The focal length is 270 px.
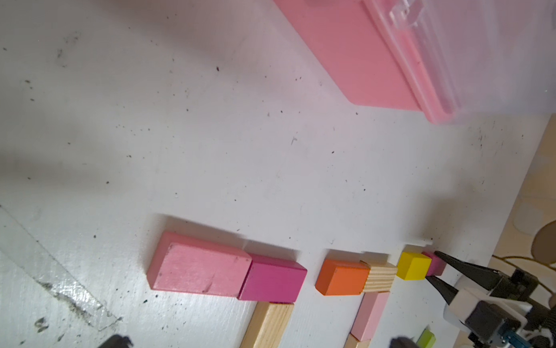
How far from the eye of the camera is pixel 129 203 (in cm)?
13.8

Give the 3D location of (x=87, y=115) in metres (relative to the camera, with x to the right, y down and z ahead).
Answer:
(-0.088, -0.025, 0.120)

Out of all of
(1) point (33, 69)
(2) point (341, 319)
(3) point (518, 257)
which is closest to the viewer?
(1) point (33, 69)

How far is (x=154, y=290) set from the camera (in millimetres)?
156

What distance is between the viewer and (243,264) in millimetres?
174

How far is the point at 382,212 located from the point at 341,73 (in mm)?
162

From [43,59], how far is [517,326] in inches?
18.49

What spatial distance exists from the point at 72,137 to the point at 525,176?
791 mm

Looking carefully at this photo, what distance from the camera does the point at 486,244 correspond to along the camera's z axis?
567mm

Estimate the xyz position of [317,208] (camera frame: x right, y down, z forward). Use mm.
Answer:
(33, 29, 230)

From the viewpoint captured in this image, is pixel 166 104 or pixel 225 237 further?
pixel 225 237

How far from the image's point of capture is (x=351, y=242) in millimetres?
274

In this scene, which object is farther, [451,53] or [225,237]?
[225,237]

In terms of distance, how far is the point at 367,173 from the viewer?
0.862ft

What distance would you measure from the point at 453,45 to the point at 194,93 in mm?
127

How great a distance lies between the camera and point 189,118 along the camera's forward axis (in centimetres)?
14.9

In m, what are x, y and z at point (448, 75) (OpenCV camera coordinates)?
(0.084, -0.045, 0.144)

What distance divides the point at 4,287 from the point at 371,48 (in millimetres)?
210

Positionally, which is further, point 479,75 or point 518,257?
point 518,257

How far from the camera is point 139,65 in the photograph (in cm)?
12.9

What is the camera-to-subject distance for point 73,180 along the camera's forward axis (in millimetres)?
121

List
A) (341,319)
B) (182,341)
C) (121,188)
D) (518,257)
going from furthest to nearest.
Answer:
(518,257), (341,319), (182,341), (121,188)

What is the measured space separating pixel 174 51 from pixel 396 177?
0.246 m
